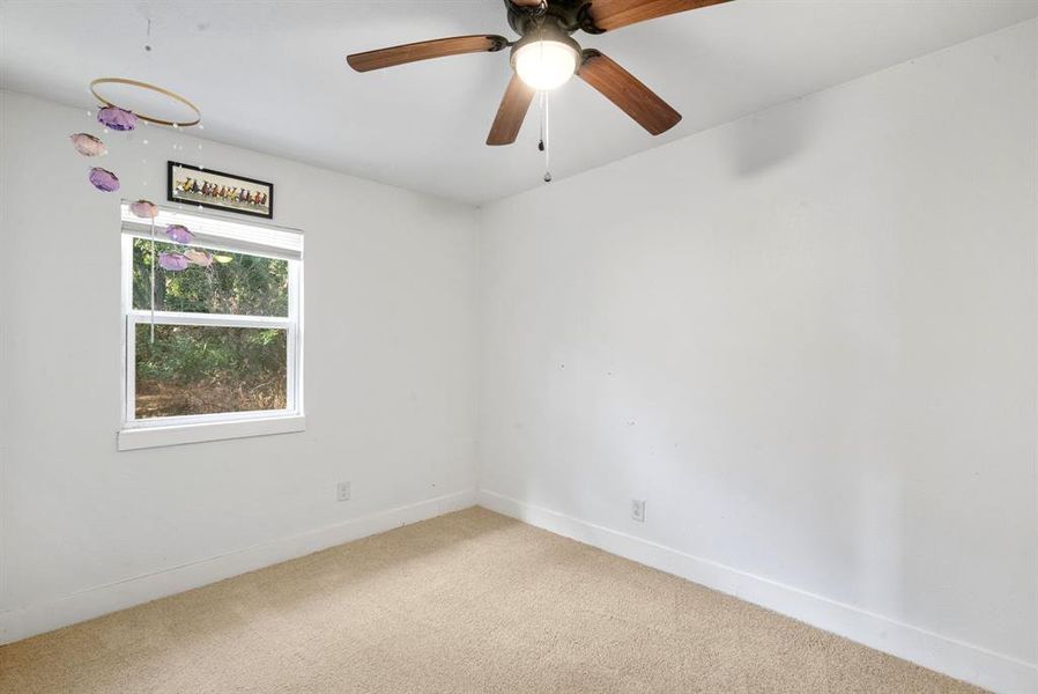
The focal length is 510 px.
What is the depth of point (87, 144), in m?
1.445
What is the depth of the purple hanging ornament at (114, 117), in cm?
143.6
